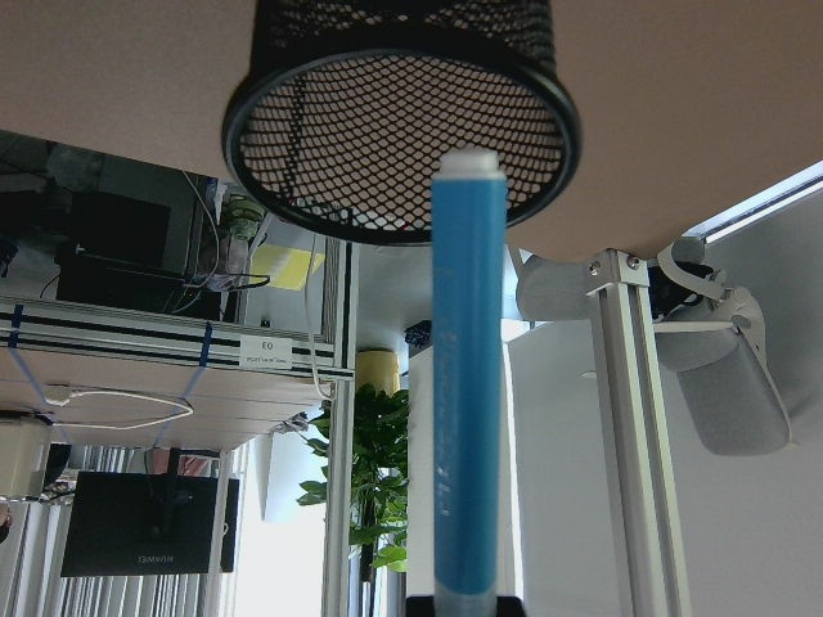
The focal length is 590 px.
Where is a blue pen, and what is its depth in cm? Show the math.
Position in the image: (466, 387)
Opposite edges: (434, 383), (500, 383)
Span in the image = 500 - 434 = 66 px
Physical span ≈ 1.2 cm
Distance = focal length * physical span / span in the image = 590 * 1.2 / 66 = 10.7 cm
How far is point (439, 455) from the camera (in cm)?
11.4
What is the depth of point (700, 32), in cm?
23.4
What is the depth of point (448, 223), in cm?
10.1
